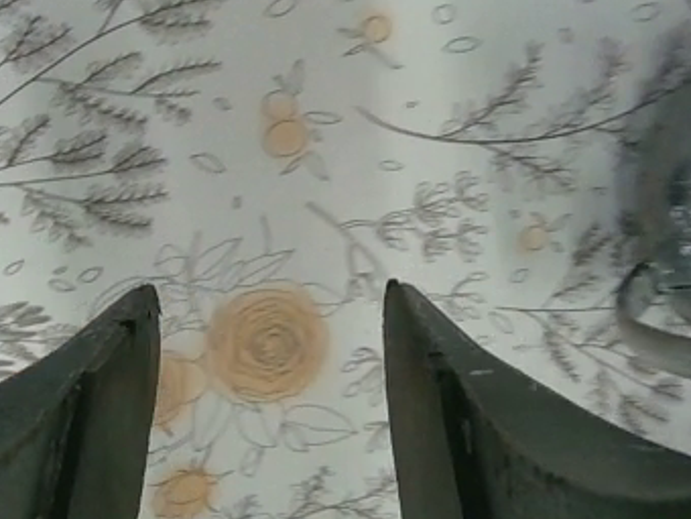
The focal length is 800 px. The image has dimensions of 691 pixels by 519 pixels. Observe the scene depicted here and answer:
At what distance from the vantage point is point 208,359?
246 mm

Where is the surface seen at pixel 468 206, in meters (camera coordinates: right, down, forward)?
(0.039, -0.017, 0.261)

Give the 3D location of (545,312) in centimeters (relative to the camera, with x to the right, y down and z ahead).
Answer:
(6.8, 1.8, 28.2)

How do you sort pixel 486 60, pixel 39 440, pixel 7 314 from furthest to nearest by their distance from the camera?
pixel 486 60, pixel 7 314, pixel 39 440

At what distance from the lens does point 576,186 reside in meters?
0.272

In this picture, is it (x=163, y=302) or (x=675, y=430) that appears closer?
(x=163, y=302)

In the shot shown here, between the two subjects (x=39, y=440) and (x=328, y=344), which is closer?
(x=39, y=440)

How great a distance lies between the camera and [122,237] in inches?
8.97

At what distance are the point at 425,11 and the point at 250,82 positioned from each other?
0.058 metres

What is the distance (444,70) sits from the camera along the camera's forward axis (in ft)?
0.808

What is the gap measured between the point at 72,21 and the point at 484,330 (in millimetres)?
165

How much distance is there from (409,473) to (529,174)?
161mm

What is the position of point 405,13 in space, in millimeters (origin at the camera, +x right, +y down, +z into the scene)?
(18, -74, 237)

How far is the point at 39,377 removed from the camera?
0.323 ft

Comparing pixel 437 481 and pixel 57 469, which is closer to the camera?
pixel 57 469

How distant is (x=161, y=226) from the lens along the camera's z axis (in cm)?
23.1

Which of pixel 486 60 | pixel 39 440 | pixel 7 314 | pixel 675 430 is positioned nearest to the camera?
pixel 39 440

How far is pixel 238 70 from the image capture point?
0.226 meters

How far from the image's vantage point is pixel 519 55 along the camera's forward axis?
9.97 inches

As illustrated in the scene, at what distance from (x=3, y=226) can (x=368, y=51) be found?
4.63 inches

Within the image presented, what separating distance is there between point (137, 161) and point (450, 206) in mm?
100

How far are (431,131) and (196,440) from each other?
0.122 m

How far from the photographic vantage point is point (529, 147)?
0.263m
